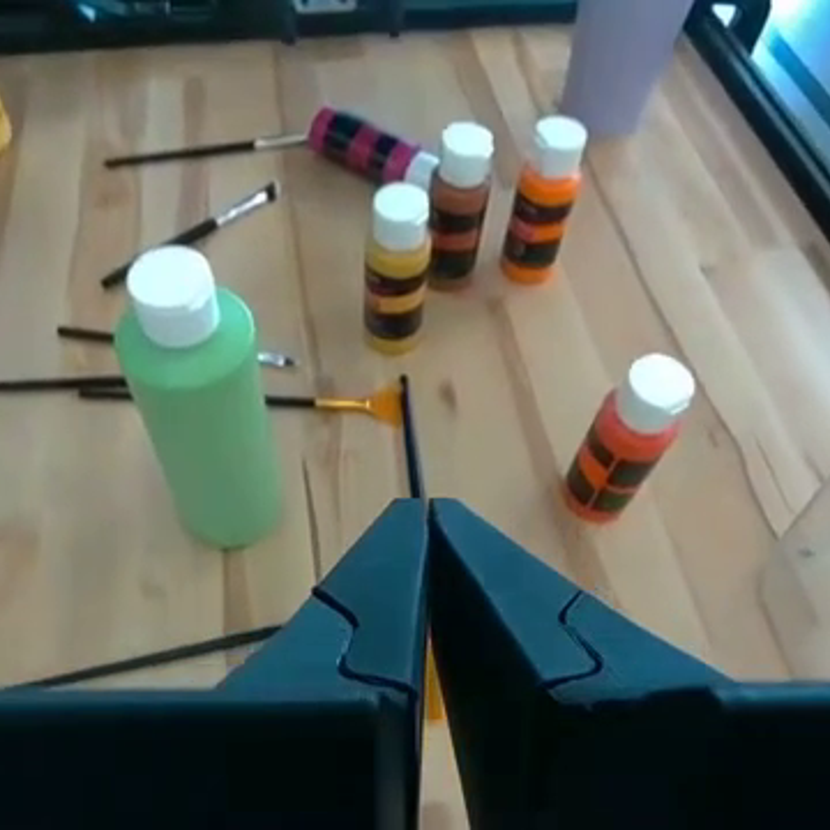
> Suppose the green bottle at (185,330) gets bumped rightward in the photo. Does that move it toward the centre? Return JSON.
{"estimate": "yes"}
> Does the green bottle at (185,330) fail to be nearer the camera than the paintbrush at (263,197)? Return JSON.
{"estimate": "no"}
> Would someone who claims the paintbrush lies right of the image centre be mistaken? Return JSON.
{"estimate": "yes"}
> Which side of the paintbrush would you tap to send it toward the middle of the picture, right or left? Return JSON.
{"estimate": "left"}
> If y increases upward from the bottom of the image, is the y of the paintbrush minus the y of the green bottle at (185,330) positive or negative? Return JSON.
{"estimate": "positive"}
